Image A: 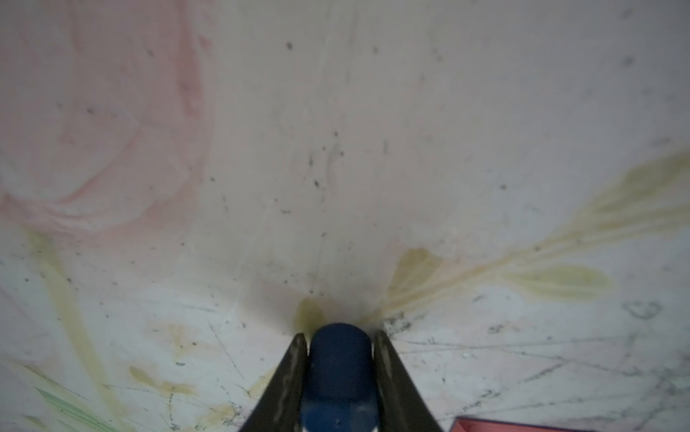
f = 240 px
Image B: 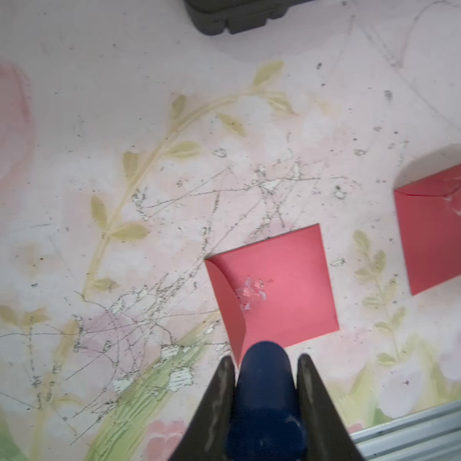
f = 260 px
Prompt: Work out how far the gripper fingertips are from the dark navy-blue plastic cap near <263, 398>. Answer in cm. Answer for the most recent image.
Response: ~2.0 cm.

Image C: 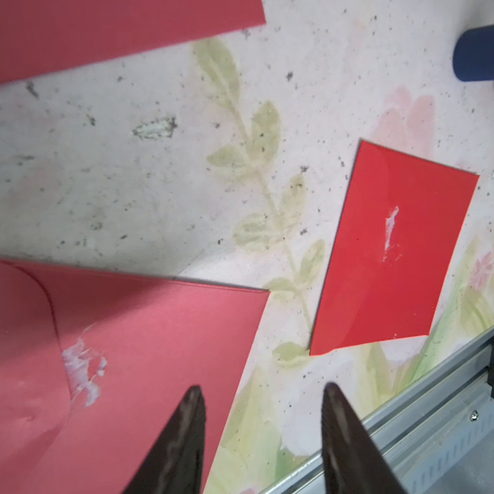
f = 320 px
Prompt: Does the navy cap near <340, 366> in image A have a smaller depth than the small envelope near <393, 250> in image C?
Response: Yep.

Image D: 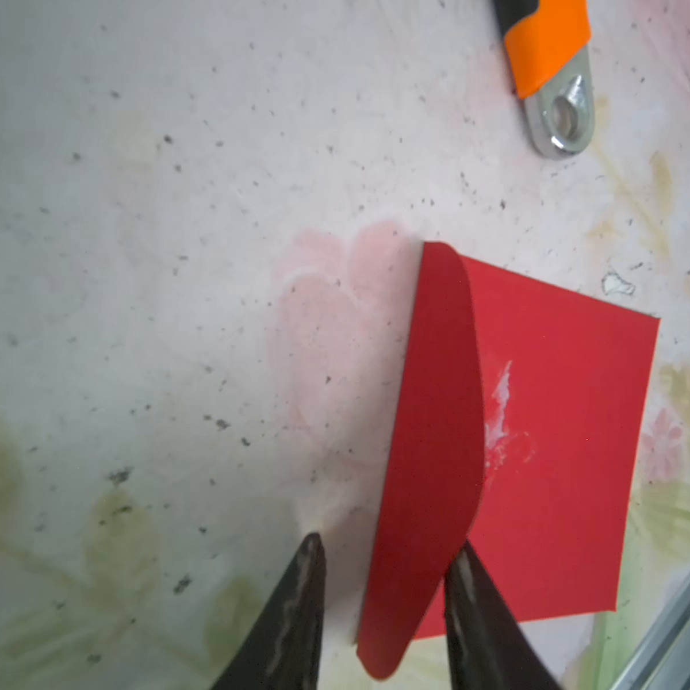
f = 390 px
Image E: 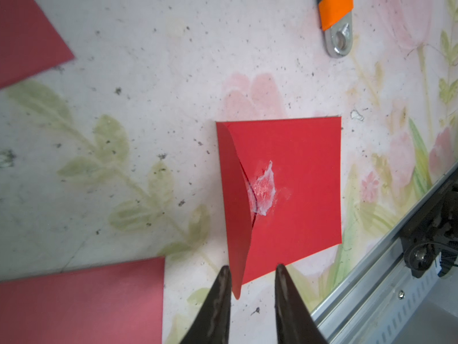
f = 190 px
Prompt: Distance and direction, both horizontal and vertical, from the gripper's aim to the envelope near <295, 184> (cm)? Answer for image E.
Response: Right: 3.3 cm and up: 0.7 cm.

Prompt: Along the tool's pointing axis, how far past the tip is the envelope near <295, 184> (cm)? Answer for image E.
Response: ~6.9 cm.

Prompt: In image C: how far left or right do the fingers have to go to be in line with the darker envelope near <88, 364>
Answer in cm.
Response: Left: 6.7 cm.

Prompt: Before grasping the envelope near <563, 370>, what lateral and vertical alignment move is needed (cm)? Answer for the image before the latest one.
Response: Right: 6.3 cm and up: 1.6 cm.

